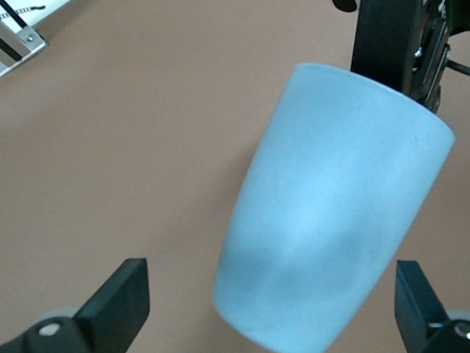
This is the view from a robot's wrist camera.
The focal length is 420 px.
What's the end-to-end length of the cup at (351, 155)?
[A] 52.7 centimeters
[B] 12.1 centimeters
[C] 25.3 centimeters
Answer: [B]
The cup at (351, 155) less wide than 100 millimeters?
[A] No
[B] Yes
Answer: [B]
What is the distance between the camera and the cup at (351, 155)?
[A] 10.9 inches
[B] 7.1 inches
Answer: [B]
